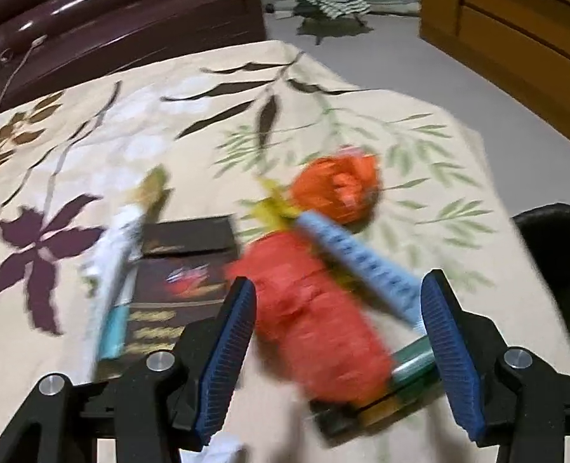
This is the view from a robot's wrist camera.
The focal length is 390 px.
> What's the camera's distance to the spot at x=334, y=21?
Roughly 77.6 inches.
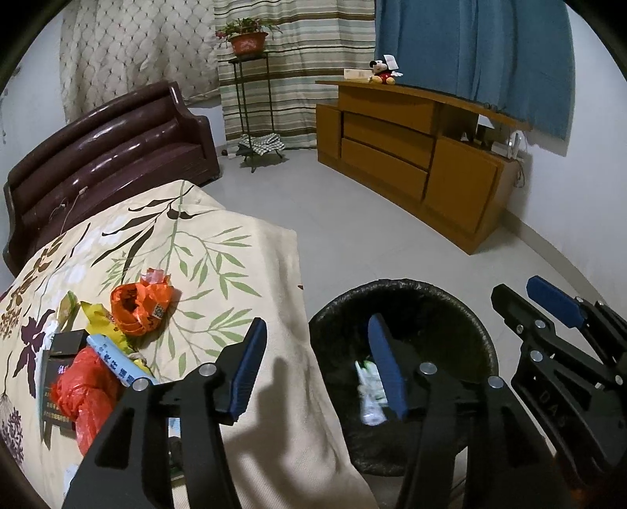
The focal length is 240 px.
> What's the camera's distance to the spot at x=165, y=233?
Roughly 9.5 inches.
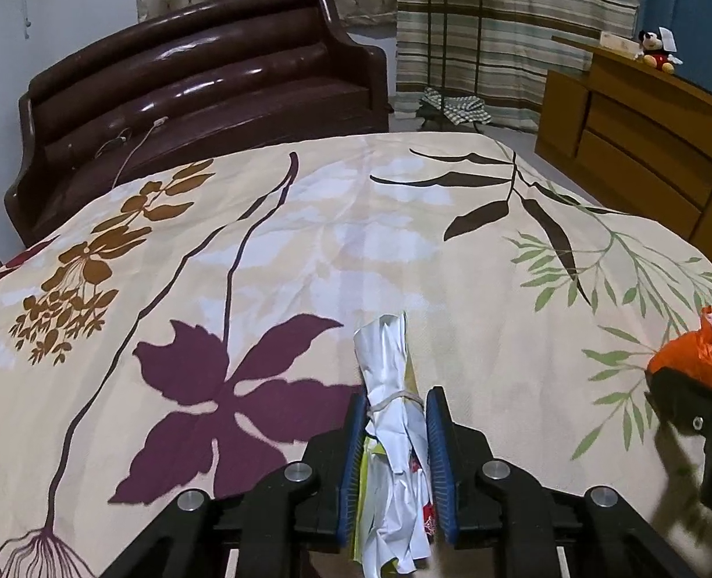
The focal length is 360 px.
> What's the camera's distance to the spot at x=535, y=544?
Roughly 1.8 inches.
